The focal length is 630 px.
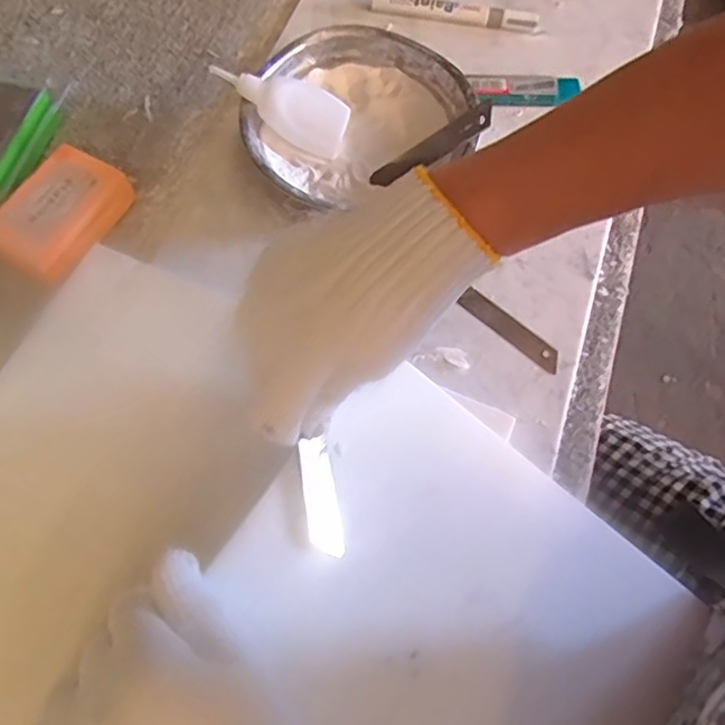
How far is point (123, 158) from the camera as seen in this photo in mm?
492

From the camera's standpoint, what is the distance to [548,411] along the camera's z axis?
0.41 meters

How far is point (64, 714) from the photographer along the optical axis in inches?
10.13

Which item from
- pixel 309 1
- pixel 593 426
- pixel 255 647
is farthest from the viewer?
pixel 309 1

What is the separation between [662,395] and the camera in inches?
49.48

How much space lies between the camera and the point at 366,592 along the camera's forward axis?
12.54 inches

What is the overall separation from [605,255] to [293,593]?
1.081 feet

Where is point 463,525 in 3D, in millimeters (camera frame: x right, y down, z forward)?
(57, 92, 354)

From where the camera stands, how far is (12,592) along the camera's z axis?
1.168 ft

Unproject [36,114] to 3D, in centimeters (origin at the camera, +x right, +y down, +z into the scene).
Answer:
(-24.4, -18.5, 47.0)

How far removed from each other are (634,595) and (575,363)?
0.15m

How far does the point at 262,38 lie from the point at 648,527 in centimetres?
50.2

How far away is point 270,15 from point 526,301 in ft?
1.13

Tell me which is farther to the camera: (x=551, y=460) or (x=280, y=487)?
(x=551, y=460)

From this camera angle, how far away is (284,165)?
0.44 m

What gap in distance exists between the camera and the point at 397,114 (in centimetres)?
46.9

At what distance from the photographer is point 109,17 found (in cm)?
54.9

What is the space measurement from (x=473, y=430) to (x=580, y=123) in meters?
0.17

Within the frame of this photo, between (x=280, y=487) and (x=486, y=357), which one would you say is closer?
(x=280, y=487)

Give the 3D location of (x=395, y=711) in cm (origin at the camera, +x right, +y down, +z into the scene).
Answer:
(1.6, 17.1, 30.9)

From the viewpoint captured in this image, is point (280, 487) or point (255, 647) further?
point (280, 487)

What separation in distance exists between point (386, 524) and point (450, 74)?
0.32m

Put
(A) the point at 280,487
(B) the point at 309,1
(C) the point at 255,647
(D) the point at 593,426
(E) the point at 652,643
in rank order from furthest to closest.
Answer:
(B) the point at 309,1 > (D) the point at 593,426 > (E) the point at 652,643 > (A) the point at 280,487 > (C) the point at 255,647
